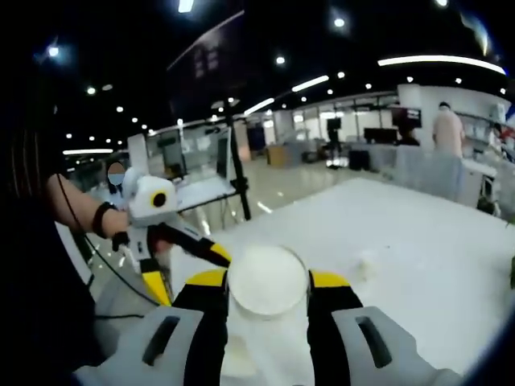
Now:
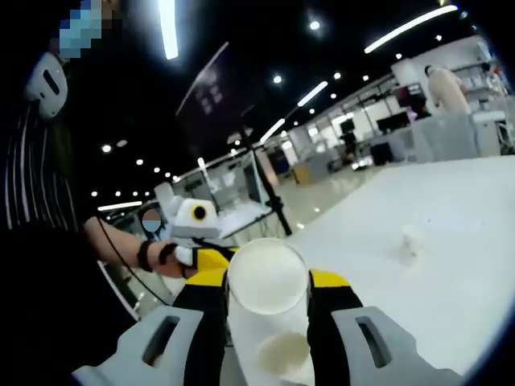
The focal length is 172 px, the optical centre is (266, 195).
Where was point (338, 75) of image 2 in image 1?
[342, 74]
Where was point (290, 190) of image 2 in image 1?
[259, 169]
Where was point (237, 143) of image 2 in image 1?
[221, 110]
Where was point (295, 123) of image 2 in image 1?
[283, 106]
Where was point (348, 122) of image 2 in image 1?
[335, 120]
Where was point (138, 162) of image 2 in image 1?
[117, 109]
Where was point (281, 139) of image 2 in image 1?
[264, 117]
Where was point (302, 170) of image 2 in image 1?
[276, 152]
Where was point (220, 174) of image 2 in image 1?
[196, 136]
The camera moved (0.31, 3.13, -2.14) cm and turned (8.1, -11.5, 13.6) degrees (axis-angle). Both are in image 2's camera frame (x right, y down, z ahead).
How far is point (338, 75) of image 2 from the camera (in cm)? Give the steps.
Match in image 1: (342, 74)
Lens distortion: too large to triangulate
Depth ≈ 328.7 cm
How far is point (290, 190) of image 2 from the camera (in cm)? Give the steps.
Match in image 1: (259, 169)
Lens distortion: small
Without the rotation = (259, 169) rotated by (-8.1, 11.5, -13.6) degrees = (290, 192)
Parallax in y = 192 - 190 = 2 px, too small to triangulate
Depth ≈ 541.6 cm
